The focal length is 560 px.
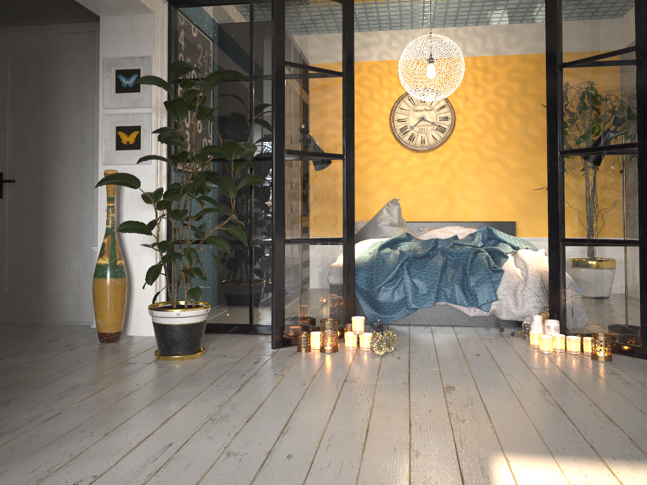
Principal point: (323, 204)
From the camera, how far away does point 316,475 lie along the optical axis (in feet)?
5.67

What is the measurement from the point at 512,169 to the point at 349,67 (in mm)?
3138

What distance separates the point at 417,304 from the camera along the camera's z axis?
4.02 m

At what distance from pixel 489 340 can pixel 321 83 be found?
79.1 inches

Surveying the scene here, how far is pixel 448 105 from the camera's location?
20.6ft

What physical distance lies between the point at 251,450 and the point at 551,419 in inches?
46.9

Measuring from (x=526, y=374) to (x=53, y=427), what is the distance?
7.17 ft

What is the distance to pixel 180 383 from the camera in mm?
2716

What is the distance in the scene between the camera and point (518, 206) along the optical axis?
6174 mm

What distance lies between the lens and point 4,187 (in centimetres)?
441

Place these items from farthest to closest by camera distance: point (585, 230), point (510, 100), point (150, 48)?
point (510, 100) > point (150, 48) > point (585, 230)

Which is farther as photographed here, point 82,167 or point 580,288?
point 82,167

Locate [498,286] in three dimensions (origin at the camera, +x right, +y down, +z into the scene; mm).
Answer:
(1249, 585, 3983)

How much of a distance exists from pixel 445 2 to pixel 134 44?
3193mm

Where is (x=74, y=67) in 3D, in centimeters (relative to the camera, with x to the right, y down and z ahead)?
(-194, -107, 437)

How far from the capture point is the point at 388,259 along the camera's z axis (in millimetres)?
4286

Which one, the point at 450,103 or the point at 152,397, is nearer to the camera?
the point at 152,397

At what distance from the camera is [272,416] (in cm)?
225

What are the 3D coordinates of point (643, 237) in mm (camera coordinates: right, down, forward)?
(1788, 187, 3124)

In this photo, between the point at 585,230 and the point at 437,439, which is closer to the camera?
the point at 437,439

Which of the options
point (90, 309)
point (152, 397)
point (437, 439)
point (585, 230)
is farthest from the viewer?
point (90, 309)

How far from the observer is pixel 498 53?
20.5ft

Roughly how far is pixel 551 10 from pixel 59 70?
11.9 ft
